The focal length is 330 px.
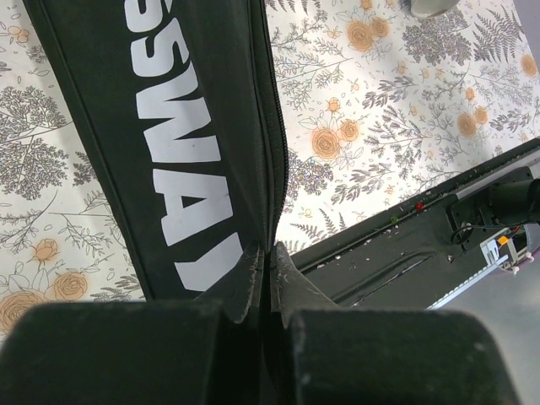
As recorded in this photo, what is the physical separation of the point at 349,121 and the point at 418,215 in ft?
0.527

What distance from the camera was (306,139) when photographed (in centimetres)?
40.4

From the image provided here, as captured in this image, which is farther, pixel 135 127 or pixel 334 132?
pixel 334 132

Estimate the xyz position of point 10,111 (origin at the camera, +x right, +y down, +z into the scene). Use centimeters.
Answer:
(-23.8, -8.6, 29.7)

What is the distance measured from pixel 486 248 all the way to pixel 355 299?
0.243 metres

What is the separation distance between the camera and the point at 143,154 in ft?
0.937

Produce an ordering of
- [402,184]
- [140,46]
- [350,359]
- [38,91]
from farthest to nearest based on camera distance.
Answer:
[402,184] → [38,91] → [140,46] → [350,359]

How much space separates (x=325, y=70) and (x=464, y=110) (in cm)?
25.0

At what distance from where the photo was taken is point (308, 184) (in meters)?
0.398

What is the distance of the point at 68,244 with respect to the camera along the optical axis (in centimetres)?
30.2

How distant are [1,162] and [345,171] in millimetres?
359

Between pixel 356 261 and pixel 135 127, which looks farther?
pixel 356 261

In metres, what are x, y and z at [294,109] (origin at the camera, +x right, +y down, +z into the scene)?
(0.028, -0.118, 0.403)

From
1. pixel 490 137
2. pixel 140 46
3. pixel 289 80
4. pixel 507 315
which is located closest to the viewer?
pixel 140 46

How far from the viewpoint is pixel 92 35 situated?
0.291 meters

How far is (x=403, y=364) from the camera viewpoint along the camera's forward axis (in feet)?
0.100

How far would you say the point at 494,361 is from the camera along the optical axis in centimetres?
3.1

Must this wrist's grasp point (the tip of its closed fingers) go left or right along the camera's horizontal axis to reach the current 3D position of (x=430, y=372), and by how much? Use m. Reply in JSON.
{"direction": "right", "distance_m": 0.017}

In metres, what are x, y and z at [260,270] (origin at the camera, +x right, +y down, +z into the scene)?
(-0.004, 0.021, 0.107)

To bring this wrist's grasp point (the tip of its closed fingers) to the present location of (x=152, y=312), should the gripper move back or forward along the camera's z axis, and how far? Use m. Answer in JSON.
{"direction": "back", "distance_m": 0.115}

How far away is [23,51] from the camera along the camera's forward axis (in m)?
0.306

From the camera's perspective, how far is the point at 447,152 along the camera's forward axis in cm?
48.8

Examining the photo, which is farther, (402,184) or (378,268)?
(402,184)

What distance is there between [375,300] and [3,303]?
0.385m

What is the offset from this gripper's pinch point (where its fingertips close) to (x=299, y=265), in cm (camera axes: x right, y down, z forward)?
(3.4, 5.0, 23.3)

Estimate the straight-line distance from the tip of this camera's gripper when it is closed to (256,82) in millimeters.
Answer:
78

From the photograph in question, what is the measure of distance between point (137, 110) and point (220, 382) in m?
0.287
